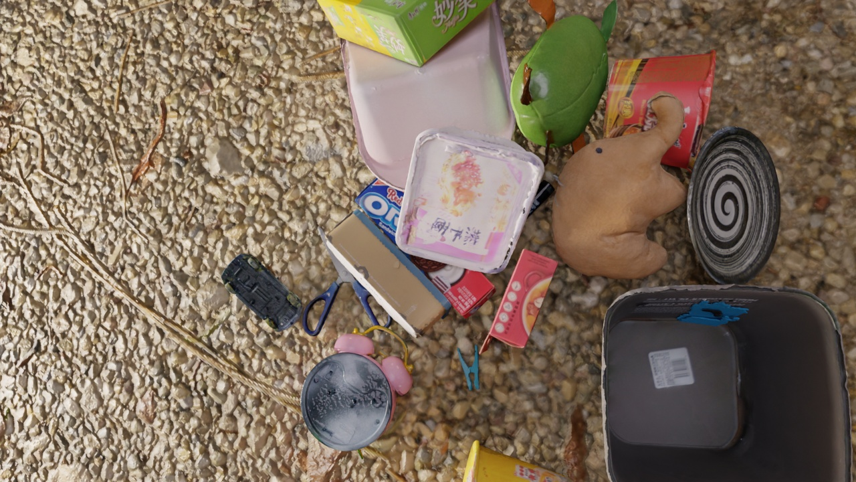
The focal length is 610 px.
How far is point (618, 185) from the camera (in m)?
0.65
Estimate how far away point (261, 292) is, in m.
0.80
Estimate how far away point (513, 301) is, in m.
0.70
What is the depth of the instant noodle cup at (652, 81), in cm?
72.0
